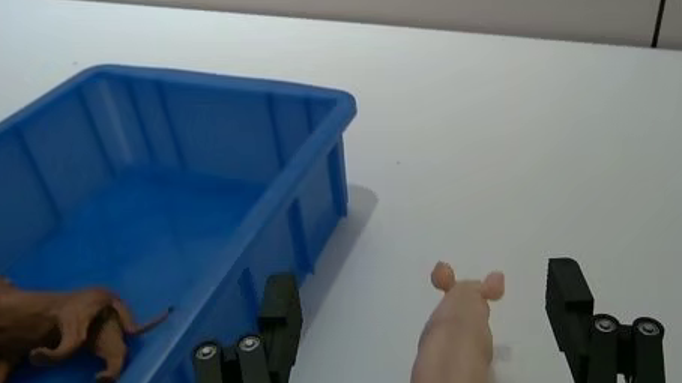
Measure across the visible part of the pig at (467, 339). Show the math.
Real span ≈ 2.7 cm
Edge pixels: (422, 332), (493, 344)
Span in pixels = sqrt((493 - 422)^2 + (344 - 332)^2) = 72 px
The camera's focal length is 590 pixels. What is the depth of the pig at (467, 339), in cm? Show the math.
Distance = focal length * real span / span in pixels = 590 * 2.7 / 72 = 22.1 cm
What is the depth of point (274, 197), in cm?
25.5
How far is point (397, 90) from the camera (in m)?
0.471
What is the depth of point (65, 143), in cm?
34.2
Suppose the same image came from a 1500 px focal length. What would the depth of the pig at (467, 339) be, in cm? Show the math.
Distance = focal length * real span / span in pixels = 1500 * 2.7 / 72 = 56.3 cm
